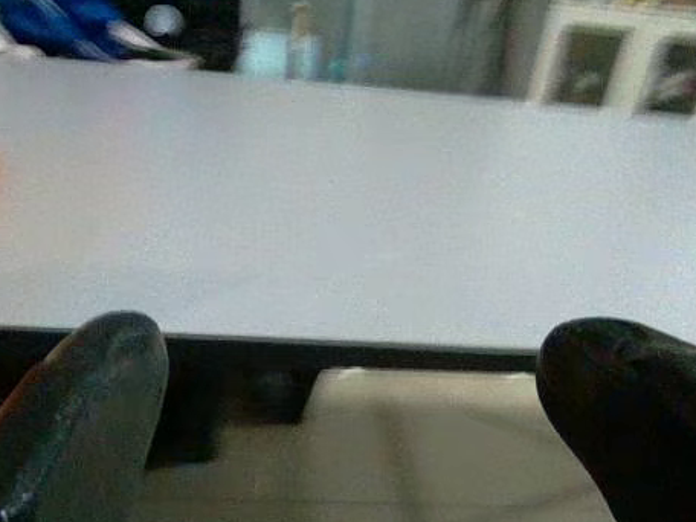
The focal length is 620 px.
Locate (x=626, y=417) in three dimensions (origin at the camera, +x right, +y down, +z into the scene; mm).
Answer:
(36, 21, 81)

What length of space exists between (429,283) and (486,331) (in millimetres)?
49

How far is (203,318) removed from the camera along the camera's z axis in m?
0.27

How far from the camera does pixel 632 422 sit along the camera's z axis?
7.9 centimetres

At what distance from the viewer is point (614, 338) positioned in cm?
8.6

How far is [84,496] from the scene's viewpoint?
6.5 centimetres

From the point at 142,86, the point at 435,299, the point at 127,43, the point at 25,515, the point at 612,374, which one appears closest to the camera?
the point at 25,515

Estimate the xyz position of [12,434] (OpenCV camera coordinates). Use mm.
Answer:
(-35, 18, 60)

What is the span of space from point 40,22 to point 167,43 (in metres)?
0.23

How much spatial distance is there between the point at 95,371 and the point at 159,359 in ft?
0.07

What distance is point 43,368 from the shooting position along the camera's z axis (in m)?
0.07

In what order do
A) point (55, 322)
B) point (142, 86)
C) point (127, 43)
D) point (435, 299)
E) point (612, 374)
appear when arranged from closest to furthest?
point (612, 374) < point (55, 322) < point (435, 299) < point (142, 86) < point (127, 43)

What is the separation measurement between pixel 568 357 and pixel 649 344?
14 mm

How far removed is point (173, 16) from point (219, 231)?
0.89 metres

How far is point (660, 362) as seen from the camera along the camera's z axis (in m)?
0.08

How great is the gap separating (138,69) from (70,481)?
0.85 meters

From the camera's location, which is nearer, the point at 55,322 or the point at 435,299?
the point at 55,322

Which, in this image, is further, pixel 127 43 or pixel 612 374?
pixel 127 43

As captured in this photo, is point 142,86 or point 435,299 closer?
point 435,299

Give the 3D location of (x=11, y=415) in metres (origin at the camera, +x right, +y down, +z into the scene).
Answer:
(-0.036, 0.017, 0.063)

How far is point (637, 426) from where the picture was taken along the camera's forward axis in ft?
0.26

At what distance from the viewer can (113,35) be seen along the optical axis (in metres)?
0.99

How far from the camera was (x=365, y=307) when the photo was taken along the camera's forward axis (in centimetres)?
29.7
